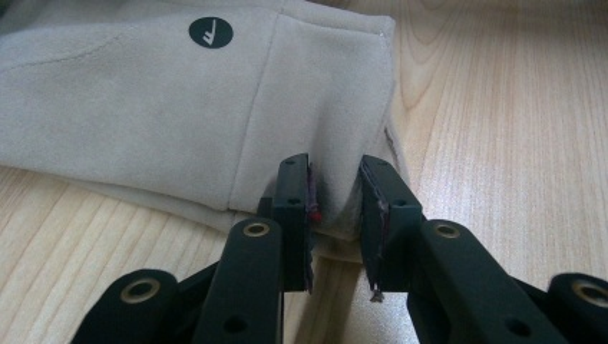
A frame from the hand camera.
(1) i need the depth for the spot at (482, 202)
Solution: Roughly 11.9cm.
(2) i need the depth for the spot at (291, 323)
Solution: Roughly 9.8cm.
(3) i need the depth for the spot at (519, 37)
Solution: Roughly 16.3cm.
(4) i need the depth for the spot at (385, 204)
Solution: Roughly 7.4cm.
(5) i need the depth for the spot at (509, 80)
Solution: Roughly 14.9cm.
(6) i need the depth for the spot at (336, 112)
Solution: Roughly 11.1cm.
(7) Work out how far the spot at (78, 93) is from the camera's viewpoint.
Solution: Roughly 11.4cm.
